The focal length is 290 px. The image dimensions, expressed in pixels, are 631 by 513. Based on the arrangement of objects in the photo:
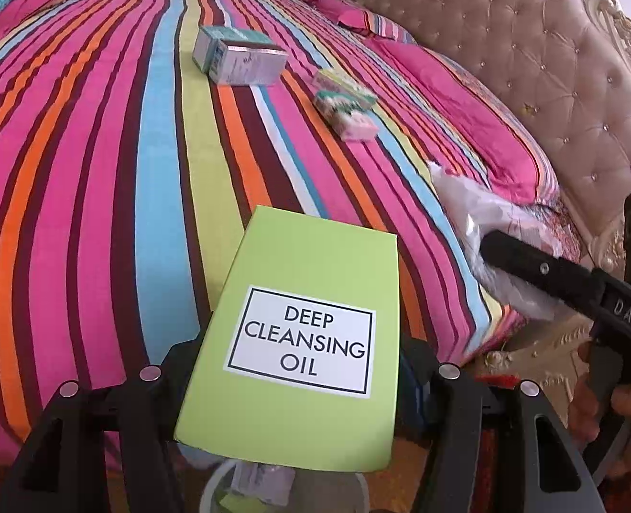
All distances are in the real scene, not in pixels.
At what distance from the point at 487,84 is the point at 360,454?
1.14 m

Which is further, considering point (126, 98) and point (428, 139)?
point (428, 139)

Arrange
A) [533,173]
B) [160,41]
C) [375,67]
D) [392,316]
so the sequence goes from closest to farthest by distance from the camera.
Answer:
[392,316] < [160,41] < [533,173] < [375,67]

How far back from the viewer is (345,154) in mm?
280

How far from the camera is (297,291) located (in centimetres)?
8.5

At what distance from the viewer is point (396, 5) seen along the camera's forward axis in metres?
1.02

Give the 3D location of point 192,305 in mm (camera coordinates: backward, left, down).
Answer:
(-142, 63, 26)

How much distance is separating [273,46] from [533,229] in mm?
309

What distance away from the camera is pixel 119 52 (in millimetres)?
226

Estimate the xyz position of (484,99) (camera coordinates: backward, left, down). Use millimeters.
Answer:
(-607, -458, -407)

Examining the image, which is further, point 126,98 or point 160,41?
point 160,41

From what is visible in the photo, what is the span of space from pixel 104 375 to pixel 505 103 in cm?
113.0

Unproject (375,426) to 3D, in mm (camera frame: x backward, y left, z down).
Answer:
(-65, -16, 43)

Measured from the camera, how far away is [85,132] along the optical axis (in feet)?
0.51

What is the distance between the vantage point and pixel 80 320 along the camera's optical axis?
4.30 inches

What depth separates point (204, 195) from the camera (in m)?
0.18

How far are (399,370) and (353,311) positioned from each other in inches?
0.92

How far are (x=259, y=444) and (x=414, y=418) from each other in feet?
0.13

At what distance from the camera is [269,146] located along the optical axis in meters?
0.24

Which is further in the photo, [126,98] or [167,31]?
[167,31]

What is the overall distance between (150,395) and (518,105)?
1093 millimetres

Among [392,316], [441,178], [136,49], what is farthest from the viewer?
[136,49]

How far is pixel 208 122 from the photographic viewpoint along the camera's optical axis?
0.719 feet
